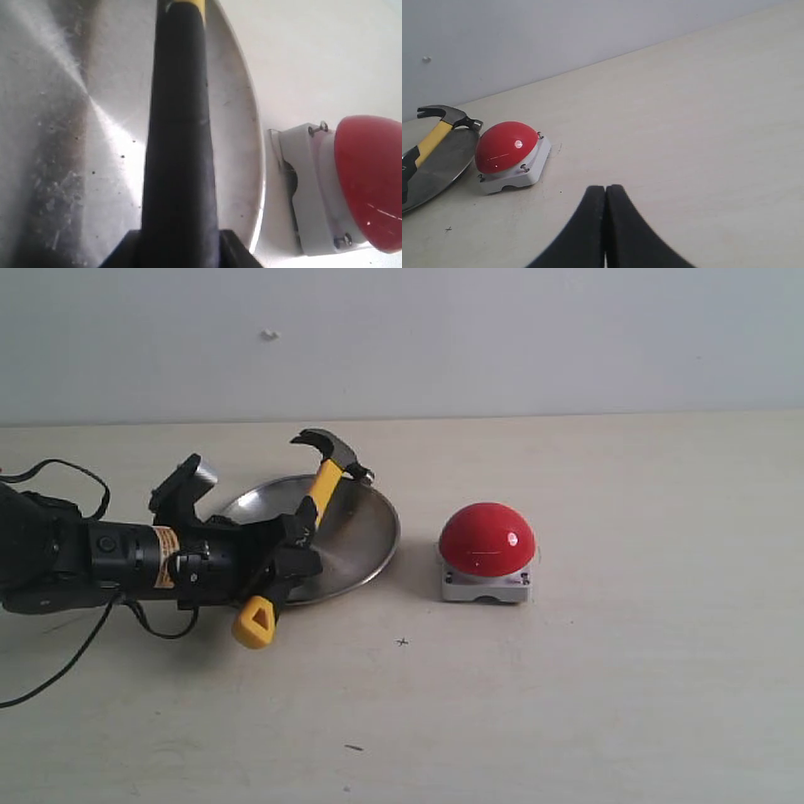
Given the gripper's current pointing direction, how far ahead of the fingertips is the button at pixel (375, 183)?
Answer:
Roughly 8.8 centimetres.
The distance from the gripper fingertips to the plate at pixel (28, 146) is what?
Answer:
Roughly 6.6 centimetres.
does the gripper need to shift left to line up with the button at pixel (375, 183)
Reply YES or NO.
Answer:
NO.
